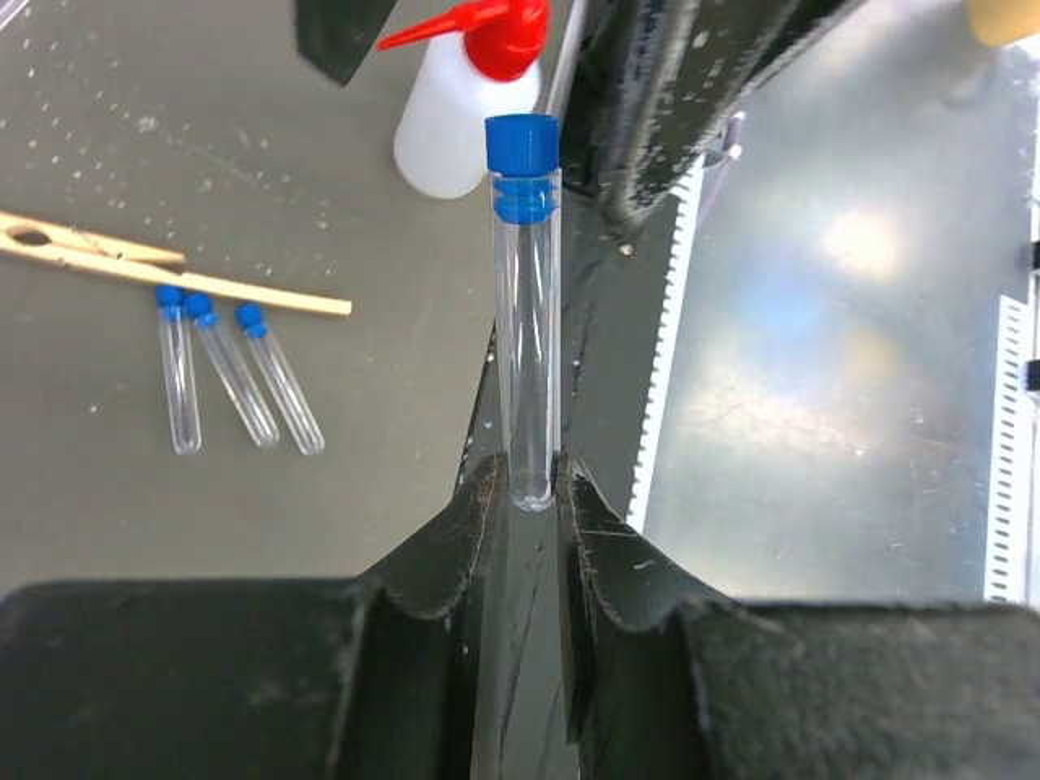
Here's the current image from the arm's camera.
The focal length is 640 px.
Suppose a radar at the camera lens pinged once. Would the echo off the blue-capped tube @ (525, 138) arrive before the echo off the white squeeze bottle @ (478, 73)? Yes
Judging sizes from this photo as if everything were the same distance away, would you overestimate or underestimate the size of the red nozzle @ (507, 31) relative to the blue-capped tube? Underestimate
